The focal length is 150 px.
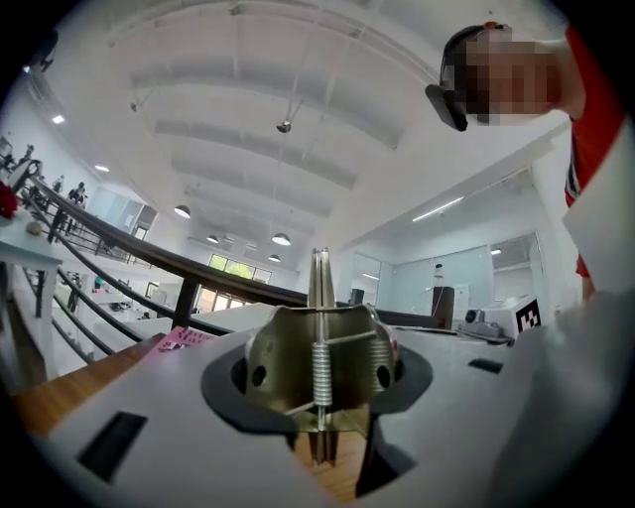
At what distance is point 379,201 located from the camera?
2205mm

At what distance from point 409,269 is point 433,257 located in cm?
74.6

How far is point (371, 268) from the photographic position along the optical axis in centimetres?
395.0

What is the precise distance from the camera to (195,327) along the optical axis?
0.435 m

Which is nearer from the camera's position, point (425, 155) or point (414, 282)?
point (425, 155)

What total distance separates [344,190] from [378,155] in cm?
124.8

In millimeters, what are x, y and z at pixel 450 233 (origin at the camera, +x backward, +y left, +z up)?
(-2577, -2881, 411)

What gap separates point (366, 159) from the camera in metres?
2.606

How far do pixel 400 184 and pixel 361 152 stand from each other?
1.228 m

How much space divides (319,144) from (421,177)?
1.998 metres

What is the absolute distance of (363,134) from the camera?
1.941m

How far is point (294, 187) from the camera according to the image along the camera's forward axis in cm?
380.6

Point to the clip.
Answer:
(318, 352)

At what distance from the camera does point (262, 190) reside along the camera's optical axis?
13.505ft

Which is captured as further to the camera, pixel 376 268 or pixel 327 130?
pixel 376 268

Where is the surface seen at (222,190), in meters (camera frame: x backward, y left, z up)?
(-4.193, 3.059, 2.008)

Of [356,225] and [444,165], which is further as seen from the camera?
[356,225]

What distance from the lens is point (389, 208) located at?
1922 millimetres
